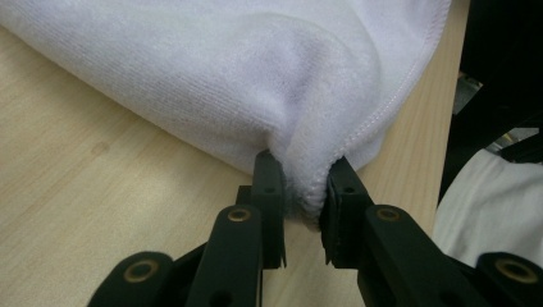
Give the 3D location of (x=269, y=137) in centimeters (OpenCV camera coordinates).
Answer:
(-0.1, -0.6, 9.8)

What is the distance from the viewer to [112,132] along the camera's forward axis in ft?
0.385

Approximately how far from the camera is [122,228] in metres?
0.103

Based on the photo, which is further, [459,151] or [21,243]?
[459,151]

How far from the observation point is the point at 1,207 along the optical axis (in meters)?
0.095

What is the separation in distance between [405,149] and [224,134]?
0.114m

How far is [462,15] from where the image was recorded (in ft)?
0.843

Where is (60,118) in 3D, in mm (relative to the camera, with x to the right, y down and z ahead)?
(-87, -15, 113)

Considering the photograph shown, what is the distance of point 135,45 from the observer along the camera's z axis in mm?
95

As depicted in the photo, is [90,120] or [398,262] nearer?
[398,262]

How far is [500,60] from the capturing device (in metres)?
0.332

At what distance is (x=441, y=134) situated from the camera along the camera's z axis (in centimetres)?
17.7

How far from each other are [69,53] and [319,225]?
104 mm

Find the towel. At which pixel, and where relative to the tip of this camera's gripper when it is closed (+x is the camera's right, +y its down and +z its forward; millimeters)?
[256, 77], offset (-15, -34, -15)

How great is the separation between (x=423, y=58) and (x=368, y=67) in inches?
2.80

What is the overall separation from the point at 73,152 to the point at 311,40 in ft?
0.336

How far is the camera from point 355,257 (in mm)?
80

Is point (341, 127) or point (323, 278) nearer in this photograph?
point (341, 127)
